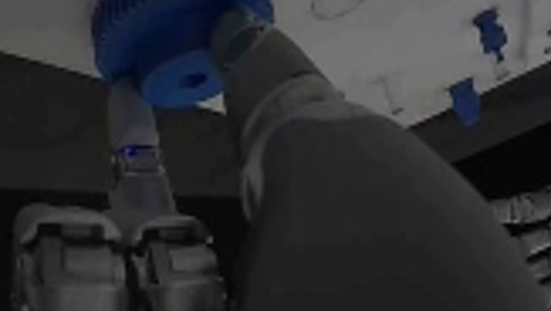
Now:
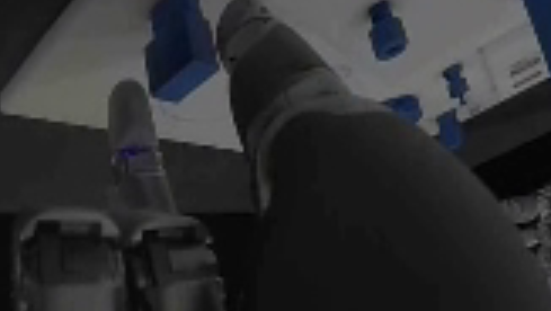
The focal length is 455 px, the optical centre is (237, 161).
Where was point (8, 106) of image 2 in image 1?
out of view
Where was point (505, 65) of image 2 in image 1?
[546, 19]
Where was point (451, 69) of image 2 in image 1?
[484, 15]
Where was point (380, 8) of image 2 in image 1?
out of view
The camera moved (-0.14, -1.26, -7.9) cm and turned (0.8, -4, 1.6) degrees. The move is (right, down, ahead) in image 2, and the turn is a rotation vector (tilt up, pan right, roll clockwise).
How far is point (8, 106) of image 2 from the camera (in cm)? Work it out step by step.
Same point in image 1: out of view, so can't triangulate
Depth ≈ 18.5 cm
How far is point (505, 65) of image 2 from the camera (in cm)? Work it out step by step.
Same point in image 1: (546, 19)
Lens distortion: too large to triangulate
Depth ≈ 28.2 cm
